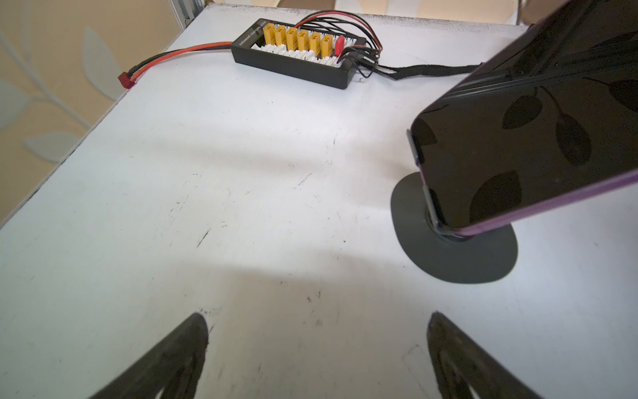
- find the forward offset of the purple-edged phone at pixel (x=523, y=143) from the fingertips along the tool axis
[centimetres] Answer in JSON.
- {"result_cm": 2.3}
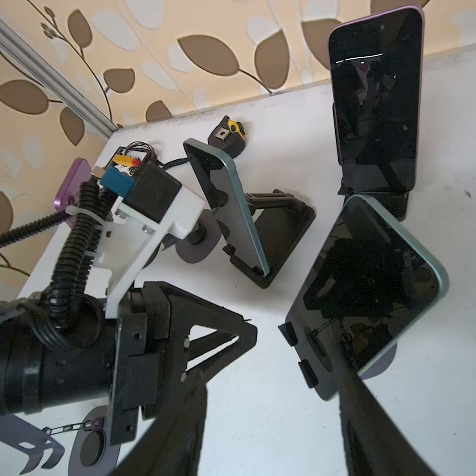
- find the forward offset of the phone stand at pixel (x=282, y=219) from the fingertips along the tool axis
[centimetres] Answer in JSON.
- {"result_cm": 26.3}
